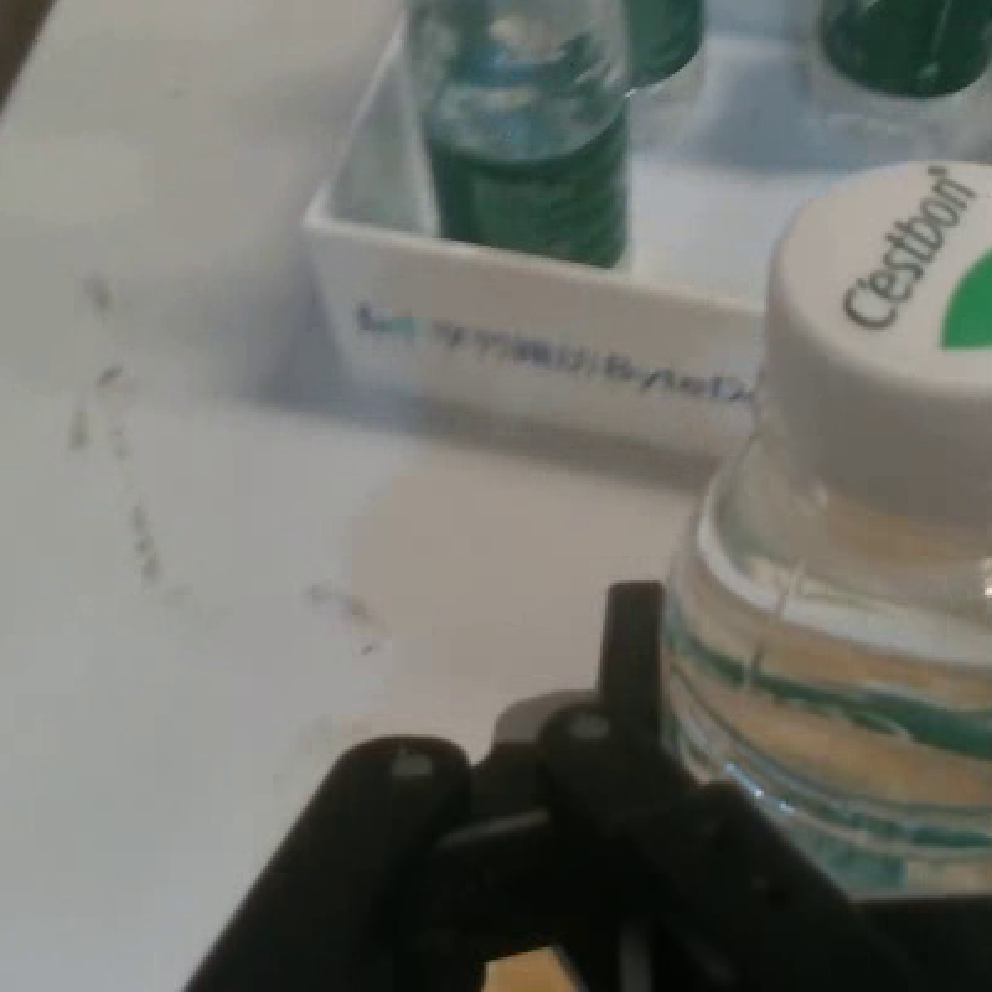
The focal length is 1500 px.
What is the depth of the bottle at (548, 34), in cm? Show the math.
Physical size ≈ 5.8 cm
Endpoints: (407, 34), (626, 34)
Apparent size = 626 - 407 = 219 px
Distance from the camera = focal length * physical size / apparent size = 1500 * 5.8 / 219 = 39.7 cm
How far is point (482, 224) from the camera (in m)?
0.427
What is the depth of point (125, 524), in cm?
46.0
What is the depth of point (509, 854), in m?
0.125
